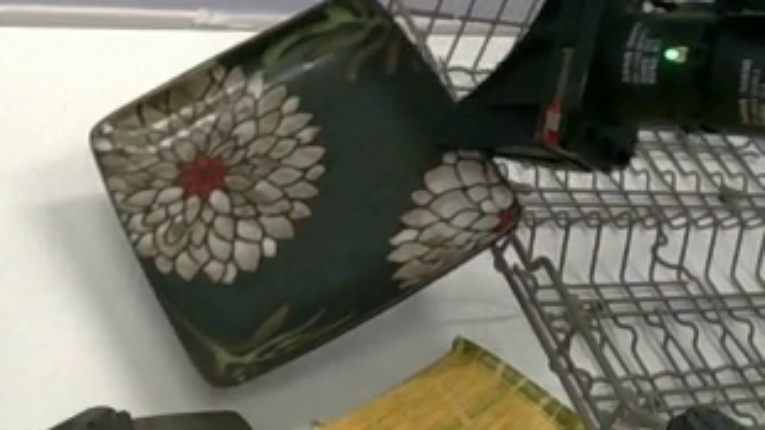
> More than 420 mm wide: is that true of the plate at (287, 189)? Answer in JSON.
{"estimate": false}
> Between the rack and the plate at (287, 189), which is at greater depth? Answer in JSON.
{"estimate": "rack"}
